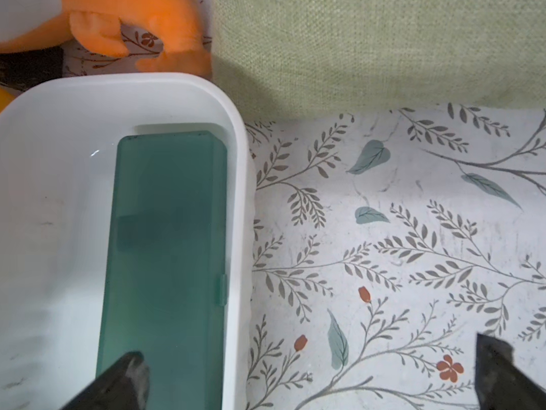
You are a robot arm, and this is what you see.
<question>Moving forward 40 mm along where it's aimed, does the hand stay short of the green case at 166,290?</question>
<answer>Yes.</answer>
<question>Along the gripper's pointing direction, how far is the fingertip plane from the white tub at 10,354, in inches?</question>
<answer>3.4</answer>
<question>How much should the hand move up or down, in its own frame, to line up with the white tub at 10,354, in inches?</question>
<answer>down by 4.2</answer>
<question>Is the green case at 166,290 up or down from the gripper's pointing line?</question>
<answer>down</answer>
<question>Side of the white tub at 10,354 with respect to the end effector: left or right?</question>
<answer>left</answer>
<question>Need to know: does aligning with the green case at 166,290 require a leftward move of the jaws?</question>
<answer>Yes.</answer>
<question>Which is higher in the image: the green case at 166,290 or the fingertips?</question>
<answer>The green case at 166,290.</answer>
